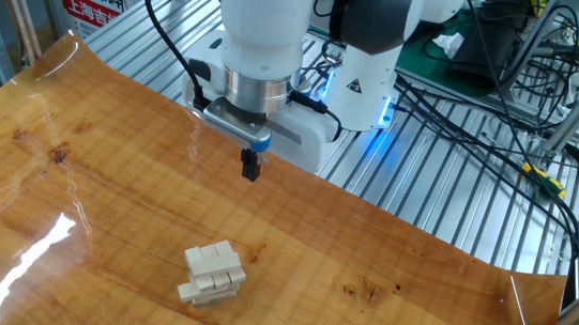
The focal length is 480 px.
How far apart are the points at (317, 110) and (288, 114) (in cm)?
3.5
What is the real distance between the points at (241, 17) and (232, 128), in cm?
18.3
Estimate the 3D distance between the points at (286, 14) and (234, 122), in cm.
18.5
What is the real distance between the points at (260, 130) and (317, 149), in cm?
7.6
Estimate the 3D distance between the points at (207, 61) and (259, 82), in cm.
7.1
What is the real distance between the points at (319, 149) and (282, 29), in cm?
14.8
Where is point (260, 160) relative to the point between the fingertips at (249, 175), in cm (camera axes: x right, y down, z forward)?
1.7, -1.9, -4.1
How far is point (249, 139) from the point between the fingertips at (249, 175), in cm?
9.8
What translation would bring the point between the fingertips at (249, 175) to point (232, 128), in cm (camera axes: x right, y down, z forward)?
-1.6, -5.6, -8.4
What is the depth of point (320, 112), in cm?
52.3
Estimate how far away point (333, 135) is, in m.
0.536
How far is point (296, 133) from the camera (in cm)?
54.3
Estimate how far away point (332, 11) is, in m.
0.482
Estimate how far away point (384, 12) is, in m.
0.458
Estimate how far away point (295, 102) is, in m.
0.531
